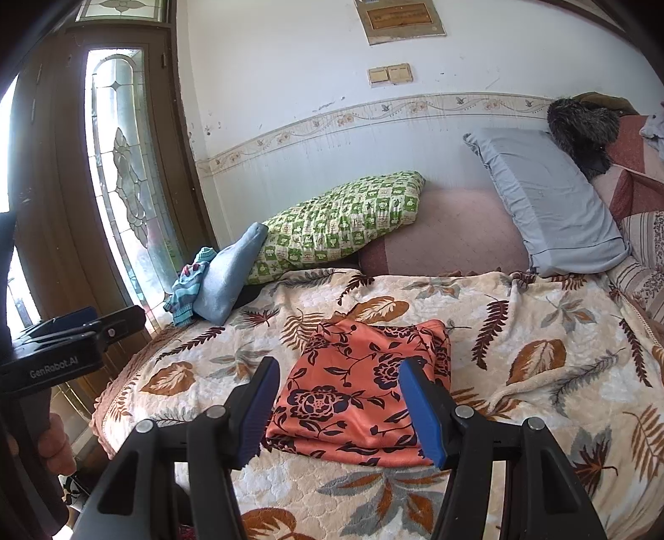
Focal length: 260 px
Please report the distance between the lens and the spot at (483,360). (in mm)
379 millimeters
What's the z-distance of the spot at (317,490) from the camera (mm)?
228 millimeters
Can you estimate how far the spot at (481,175) is from the spot at (317,490) (mm)?
1078 millimeters
What distance is there between the spot at (498,357) and the spot at (449,165) (mm)?
779 millimeters
I need to know which is nearer the camera, the spot at (449,165) or the spot at (536,368).
the spot at (536,368)
From where this photo was taken, how far away is the spot at (498,357) (mm)?
374 millimeters
The spot at (127,191) — depth (mm)?
850 millimeters
